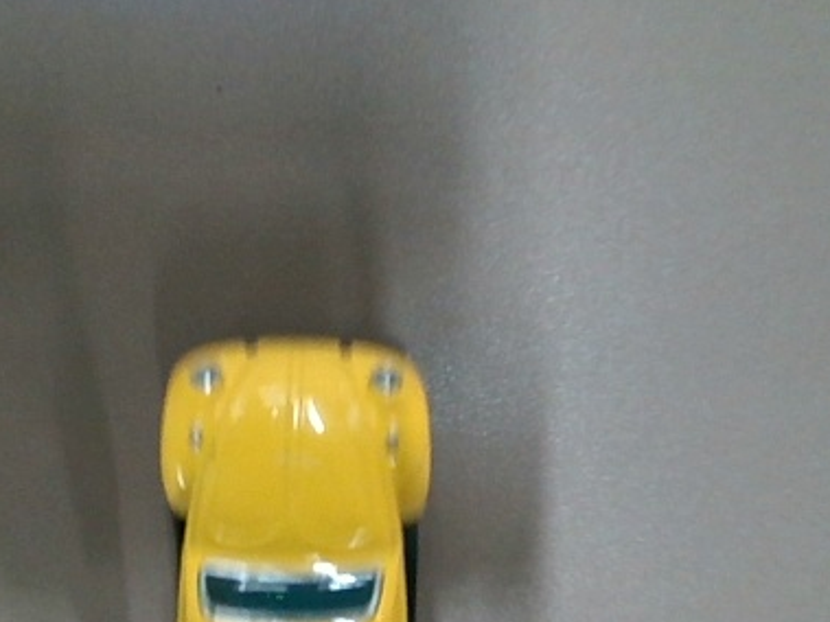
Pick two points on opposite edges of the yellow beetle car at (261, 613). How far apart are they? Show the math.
Real size ≈ 3.6 cm
Opposite edges: (178, 613), (408, 613)
Apparent size = 408 - 178 = 230 px
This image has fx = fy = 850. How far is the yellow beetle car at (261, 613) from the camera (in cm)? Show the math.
Depth = focal length * real size / apparent size = 850 * 3.6 / 230 = 13.3 cm
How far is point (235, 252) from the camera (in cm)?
15.7
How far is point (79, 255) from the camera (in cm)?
15.6
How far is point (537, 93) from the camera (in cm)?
15.2
